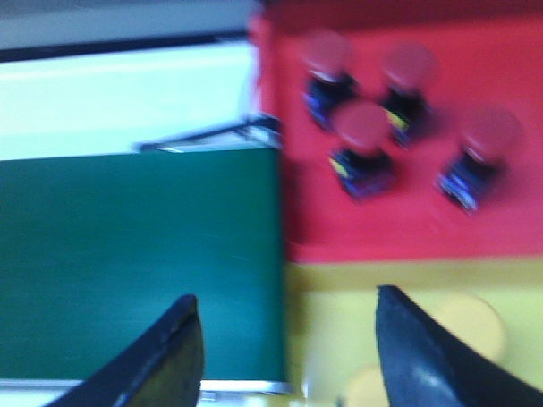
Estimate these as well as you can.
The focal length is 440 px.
The in-plane displacement between the gripper axis and the red plastic tray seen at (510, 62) amounts to 20.2 cm right and 5.0 cm up.
The forward offset of the red plastic tray from the gripper's fingertips along the gripper's pointing direction is 33.0 cm.
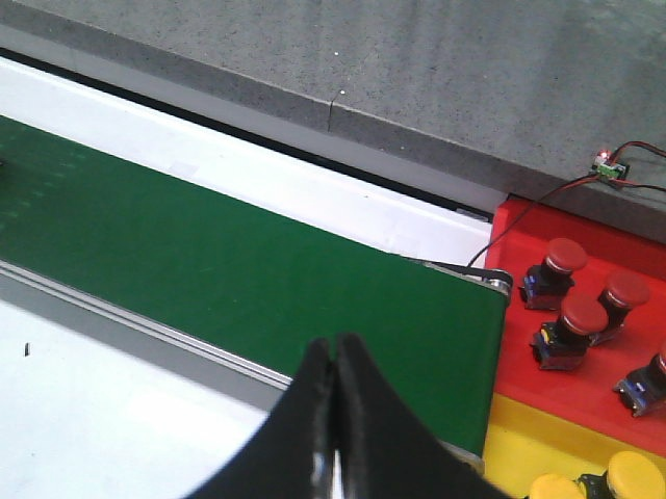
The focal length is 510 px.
The in-plane displacement between the gripper axis and the yellow button seen at (635, 477) amounts to 20.0 cm right and 20.0 cm down.
The forward offset of the red plastic tray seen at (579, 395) from the gripper's fingertips along the gripper's pointing direction is 29.0 cm.
